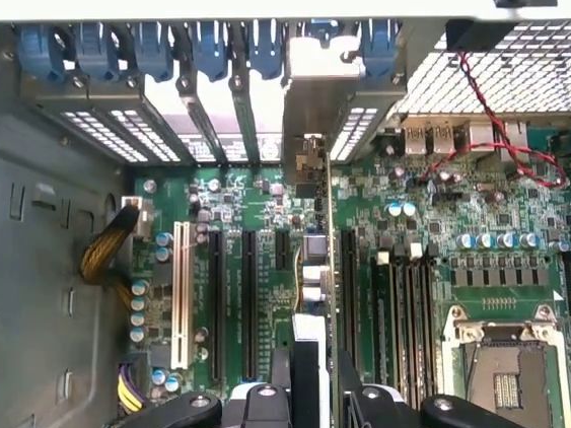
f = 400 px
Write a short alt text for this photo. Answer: A gripper holding a card over the motherboard in an open computer case.
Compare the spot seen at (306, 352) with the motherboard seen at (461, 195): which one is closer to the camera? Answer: The spot seen at (306, 352).
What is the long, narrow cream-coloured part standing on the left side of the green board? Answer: It is an expansion slot for plugging in a card.
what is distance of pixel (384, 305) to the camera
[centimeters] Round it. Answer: ~24 cm.
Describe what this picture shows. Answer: A gripper holds an upright circuit card inside an open computer case, above a green motherboard with expansion slots, a processor socket and a row of blue latches along the case edge.
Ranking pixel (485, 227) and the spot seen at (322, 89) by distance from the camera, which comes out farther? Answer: Pixel (485, 227).
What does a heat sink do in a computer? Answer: Draws heat away from hot components
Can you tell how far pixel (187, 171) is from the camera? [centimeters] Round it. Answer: ~26 cm.
